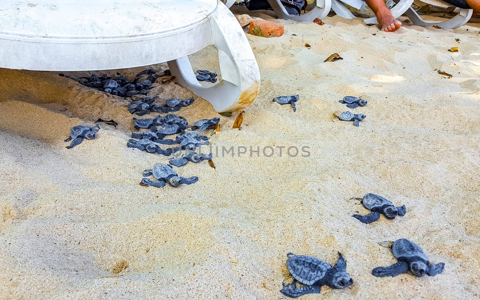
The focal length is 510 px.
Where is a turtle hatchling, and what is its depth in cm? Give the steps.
Location: (409, 261)
Endpoints: (374, 268), (444, 263)
Span in the image = √((444 - 374)² + (268 - 263)²) = 70 px
Physical span ≈ 7.6 cm
Distance from the camera = focal length × physical span / span in the image = 510 × 7.6 / 70 = 55.4 cm
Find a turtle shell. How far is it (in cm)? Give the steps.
Location: (307, 268)
Endpoints: (286, 265), (326, 272)
Span in the image = √((326 - 286)² + (272 - 265)²) = 41 px
Physical span ≈ 4.3 cm
Distance from the camera = focal length × physical span / span in the image = 510 × 4.3 / 41 = 53.5 cm
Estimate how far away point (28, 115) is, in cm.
81.2
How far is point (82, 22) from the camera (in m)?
0.67
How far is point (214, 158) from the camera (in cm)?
77.9
